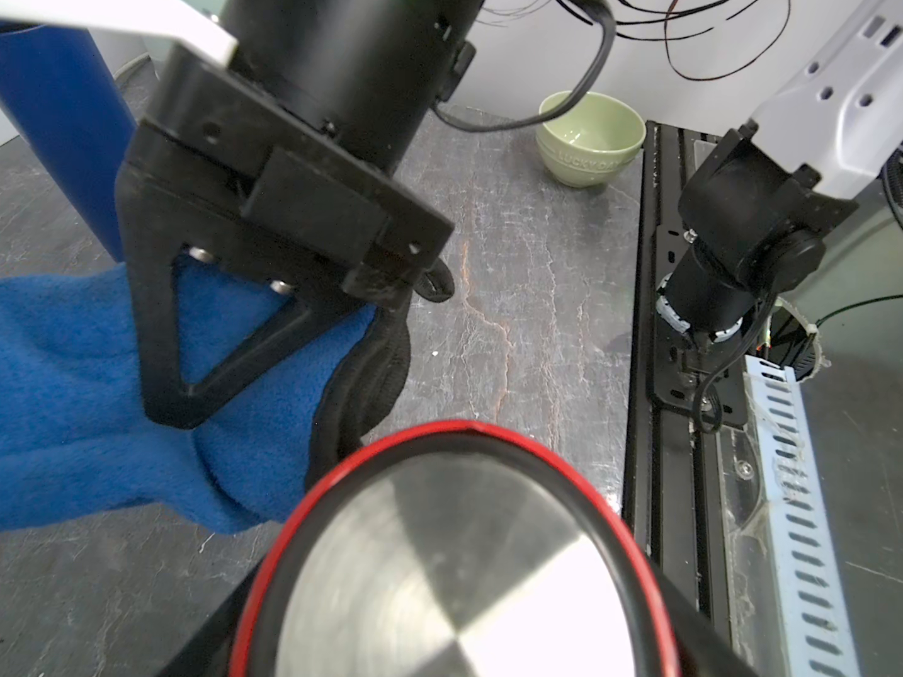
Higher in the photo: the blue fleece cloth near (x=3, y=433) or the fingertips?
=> The blue fleece cloth near (x=3, y=433)
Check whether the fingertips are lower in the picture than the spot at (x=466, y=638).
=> No
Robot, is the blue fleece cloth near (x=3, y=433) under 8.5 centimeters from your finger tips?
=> No
